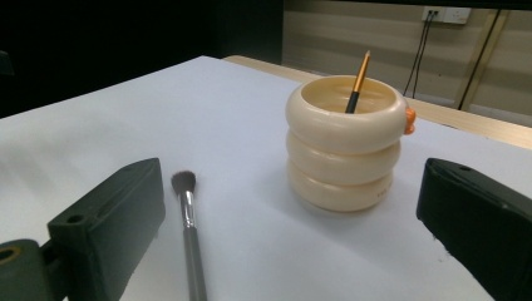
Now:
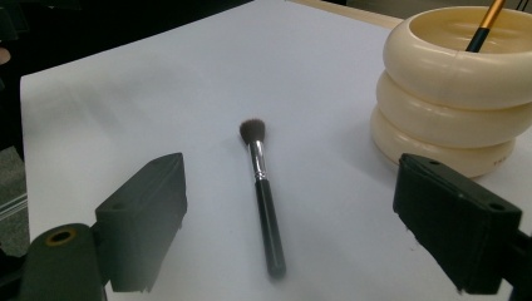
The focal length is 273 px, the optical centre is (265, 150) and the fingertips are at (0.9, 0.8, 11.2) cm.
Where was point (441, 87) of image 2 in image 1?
[324, 138]
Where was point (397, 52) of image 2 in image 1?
[293, 112]
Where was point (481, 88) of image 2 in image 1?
[350, 138]
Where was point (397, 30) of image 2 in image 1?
[293, 95]
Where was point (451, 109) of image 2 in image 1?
[336, 155]
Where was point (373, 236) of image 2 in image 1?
[289, 269]
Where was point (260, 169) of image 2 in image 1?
[188, 217]
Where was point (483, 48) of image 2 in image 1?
[358, 106]
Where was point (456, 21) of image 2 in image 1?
[341, 86]
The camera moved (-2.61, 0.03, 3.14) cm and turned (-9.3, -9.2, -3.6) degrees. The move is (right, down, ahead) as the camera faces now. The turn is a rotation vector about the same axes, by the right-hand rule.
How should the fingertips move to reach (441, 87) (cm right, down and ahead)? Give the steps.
Match in image 1: (324, 138)
Lens distortion: small
With the camera's turn undone = (324, 138) rotated by (9.3, 9.2, 3.6) degrees = (376, 97)
Disparity in x = 376 - 441 = -65 px
Pixels from centre = 376 - 265 = 111 px
Depth = (focal length * move right - pixels from centre * move ahead) / disparity = (273 * (-2.61) - 111 * 3.14) / (-65) = (-712.53 - 348.54) / (-65) = -1061.07 / (-65) = 16.3 cm
Right of the camera = (x - centre x) * depth / focal length = (441 - 265) * 16.3 / 273 = 10.5 cm
Down from the camera = (y - centre y) * depth / focal length = (87 - 150) * 16.3 / 273 = -3.8 cm
Offset = (right, down, depth) - fingertips = (10.5, -3.8, 16.3) - (0.9, 0.8, 11.2) = (9.6, -4.6, 5.1) cm
Between the fingers? no
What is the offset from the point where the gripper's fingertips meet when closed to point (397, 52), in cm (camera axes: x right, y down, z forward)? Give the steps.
Match in image 1: (293, 112)
Lens distortion: small
With the camera's turn undone = (293, 112) rotated by (9.3, 9.2, 3.6) degrees = (344, 67)
Disparity in x = 344 - 397 = -53 px
Pixels from centre = 344 - 265 = 79 px
Depth = (focal length * move right - pixels from centre * move ahead) / disparity = (273 * (-2.61) - 79 * 3.14) / (-53) = (-712.53 - 248.06) / (-53) = -960.59 / (-53) = 18.1 cm
Right of the camera = (x - centre x) * depth / focal length = (397 - 265) * 18.1 / 273 = 8.8 cm
Down from the camera = (y - centre y) * depth / focal length = (52 - 150) * 18.1 / 273 = -6.5 cm
Offset = (right, down, depth) - fingertips = (8.8, -6.5, 18.1) - (0.9, 0.8, 11.2) = (7.9, -7.3, 6.9) cm
Between the fingers? no
